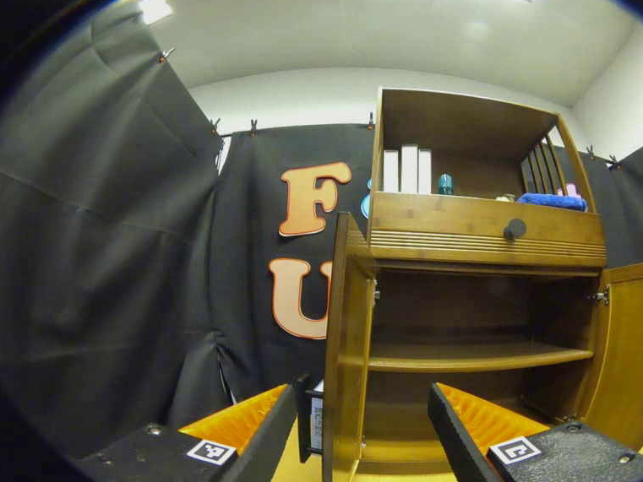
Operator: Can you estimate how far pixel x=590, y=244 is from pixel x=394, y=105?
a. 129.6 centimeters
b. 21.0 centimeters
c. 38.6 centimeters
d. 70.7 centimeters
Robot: d
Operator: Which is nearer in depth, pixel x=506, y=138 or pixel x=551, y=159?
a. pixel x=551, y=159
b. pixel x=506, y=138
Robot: a
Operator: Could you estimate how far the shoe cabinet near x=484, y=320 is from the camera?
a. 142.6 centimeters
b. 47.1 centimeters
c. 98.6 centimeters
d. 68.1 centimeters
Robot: d
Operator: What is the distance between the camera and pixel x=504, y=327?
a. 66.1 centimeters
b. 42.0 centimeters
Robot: a
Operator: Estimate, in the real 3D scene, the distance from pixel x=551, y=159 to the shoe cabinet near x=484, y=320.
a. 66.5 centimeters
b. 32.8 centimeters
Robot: a
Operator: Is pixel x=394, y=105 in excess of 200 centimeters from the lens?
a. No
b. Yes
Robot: a
